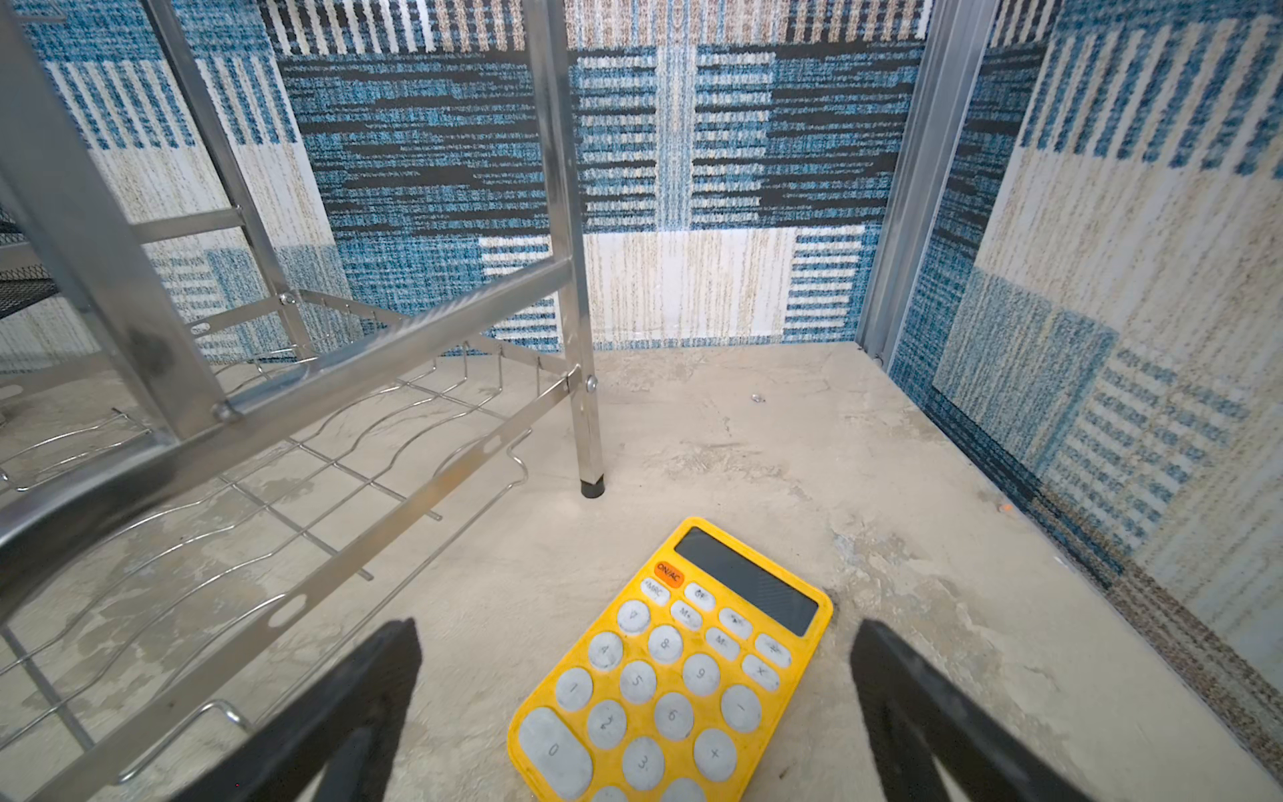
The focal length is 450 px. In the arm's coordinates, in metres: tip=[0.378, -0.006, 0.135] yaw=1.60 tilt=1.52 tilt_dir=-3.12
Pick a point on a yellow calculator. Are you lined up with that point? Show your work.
Yellow calculator: at (673, 680)
Spot straight below the gripper: below the picture
Gap right in the picture: about 0.016 m
Gap up in the picture: about 0.055 m
Picture right, in the arm's axes = (cos(yaw), sin(yaw)) = (cos(1.60), sin(1.60)) = (-0.029, 1.000)
Picture up, in the arm's axes = (-sin(yaw), cos(yaw)) = (-1.000, -0.029)
Move = gap right * picture right + gap up * picture up = 0.016 * (-0.029, 1.000) + 0.055 * (-1.000, -0.029) = (-0.055, 0.014) m
Goal = tip + move = (0.378, -0.006) + (-0.055, 0.014) = (0.323, 0.008) m
Distance to move = sqrt((-0.055)^2 + 0.014^2) = 0.057 m
Lined up (within 0.02 m)? 0.057 >= 0.02, so no
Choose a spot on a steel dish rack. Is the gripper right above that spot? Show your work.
Steel dish rack: at (389, 355)
Spot straight below the gripper: below the picture
Gap right in the picture: about -0.077 m
Gap up in the picture: about 0.077 m
Picture right, in the arm's axes = (cos(yaw), sin(yaw)) = (cos(1.60), sin(1.60)) = (-0.029, 1.000)
Picture up, in the arm's axes = (-sin(yaw), cos(yaw)) = (-1.000, -0.029)
Move = gap right * picture right + gap up * picture up = -0.077 * (-0.029, 1.000) + 0.077 * (-1.000, -0.029) = (-0.075, -0.079) m
Goal = tip + move = (0.378, -0.006) + (-0.075, -0.079) = (0.303, -0.085) m
Distance to move = sqrt((-0.075)^2 + (-0.079)^2) = 0.109 m
Lined up (within 0.02 m)? 0.109 >= 0.02, so no
